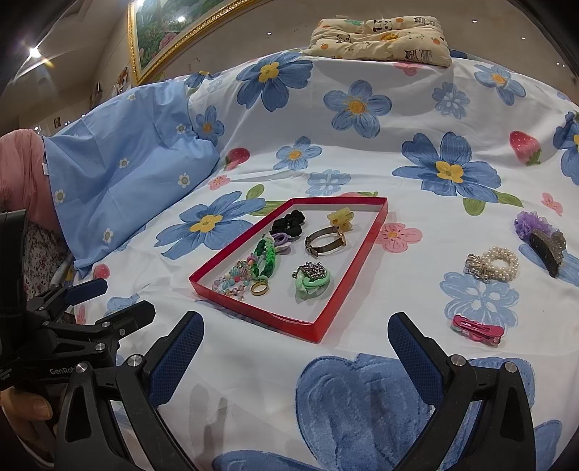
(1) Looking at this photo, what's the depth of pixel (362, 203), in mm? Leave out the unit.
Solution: 395
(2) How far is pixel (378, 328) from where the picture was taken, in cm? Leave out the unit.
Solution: 19.0
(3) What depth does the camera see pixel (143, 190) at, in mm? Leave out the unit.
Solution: 570
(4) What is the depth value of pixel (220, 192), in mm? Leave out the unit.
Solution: 625
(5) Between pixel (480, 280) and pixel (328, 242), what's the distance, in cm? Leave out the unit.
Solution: 22.8
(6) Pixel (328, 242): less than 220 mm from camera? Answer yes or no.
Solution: no
